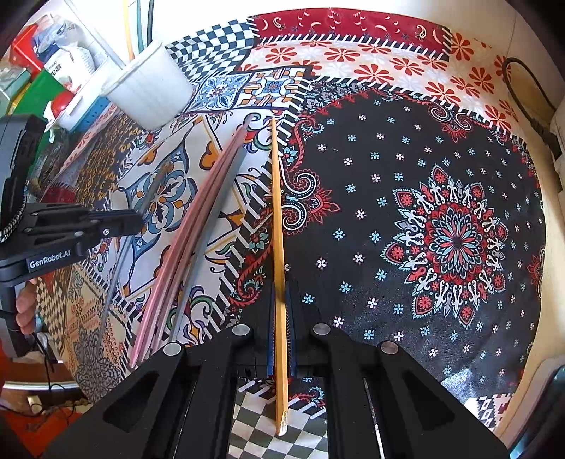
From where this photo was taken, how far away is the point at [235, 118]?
6.9 in

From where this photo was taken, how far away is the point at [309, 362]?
2.5 in

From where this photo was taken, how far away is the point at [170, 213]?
6.6 in

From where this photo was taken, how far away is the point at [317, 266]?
4.9 in

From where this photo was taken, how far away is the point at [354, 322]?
4.4 in

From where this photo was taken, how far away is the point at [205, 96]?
8.1 in

